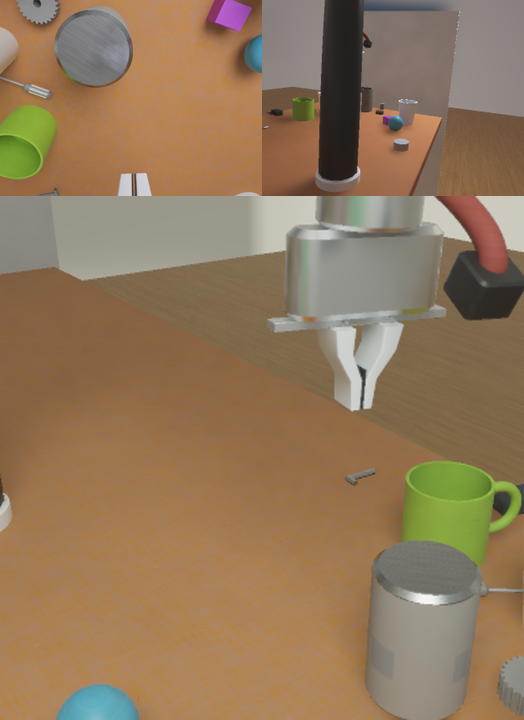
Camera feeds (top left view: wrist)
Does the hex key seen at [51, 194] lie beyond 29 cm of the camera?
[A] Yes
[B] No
[A]
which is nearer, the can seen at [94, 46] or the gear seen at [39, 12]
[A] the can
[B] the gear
[A]
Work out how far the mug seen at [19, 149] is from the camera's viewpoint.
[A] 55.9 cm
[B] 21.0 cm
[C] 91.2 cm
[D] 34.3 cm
[D]
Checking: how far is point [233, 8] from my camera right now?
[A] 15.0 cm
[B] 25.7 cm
[B]
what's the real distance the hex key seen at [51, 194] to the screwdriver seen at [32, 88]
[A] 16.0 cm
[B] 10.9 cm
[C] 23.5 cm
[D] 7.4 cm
[C]
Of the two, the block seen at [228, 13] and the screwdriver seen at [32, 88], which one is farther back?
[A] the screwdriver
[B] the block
[A]
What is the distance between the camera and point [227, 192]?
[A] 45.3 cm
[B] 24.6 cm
[A]
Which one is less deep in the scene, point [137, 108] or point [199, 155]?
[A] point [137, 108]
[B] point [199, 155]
[A]
